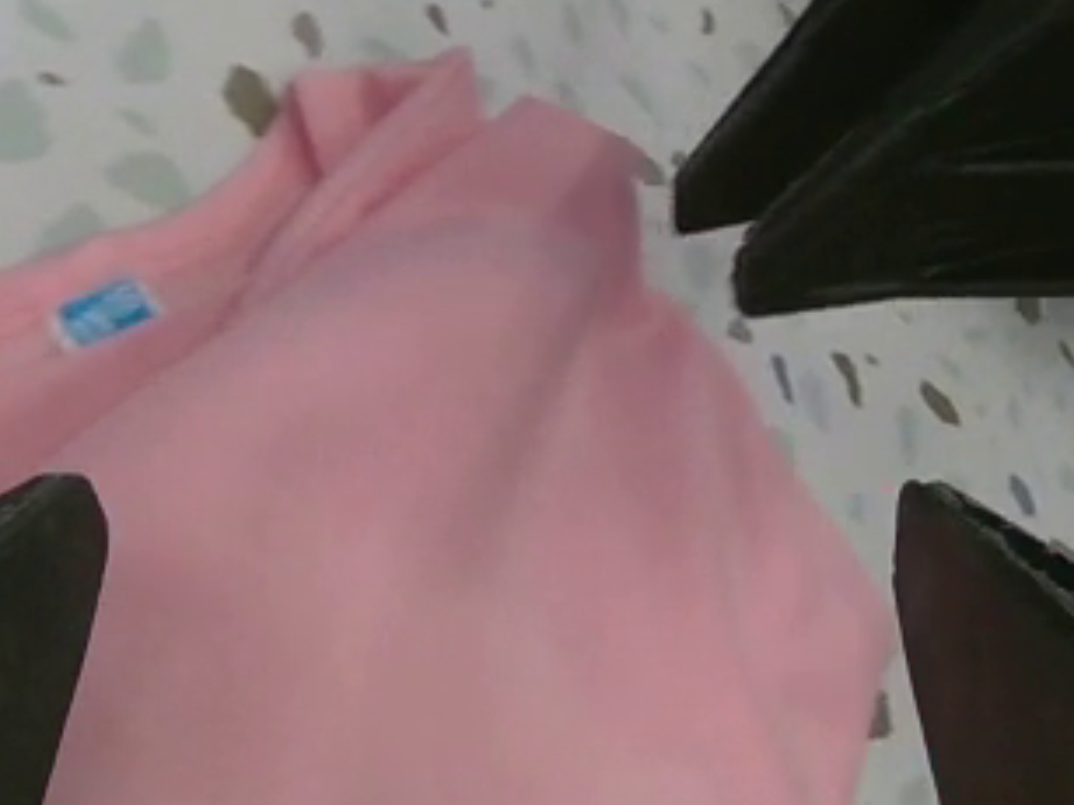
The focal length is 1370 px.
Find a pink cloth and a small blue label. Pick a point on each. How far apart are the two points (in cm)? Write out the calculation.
Pink cloth: at (456, 775), depth ≈ 23.7 cm
Small blue label: at (113, 306), depth ≈ 28.1 cm
Difference across the image ≈ 11.0 cm
Depth difference = 28.1 - 23.7 = 4.4 cm
Distance = √(difference across the image² + depth difference²) = √(11.0² + 4.4²) = 11.8 cm
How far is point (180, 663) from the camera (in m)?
0.21
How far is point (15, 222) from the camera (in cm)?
27.7
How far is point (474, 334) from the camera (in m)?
0.28
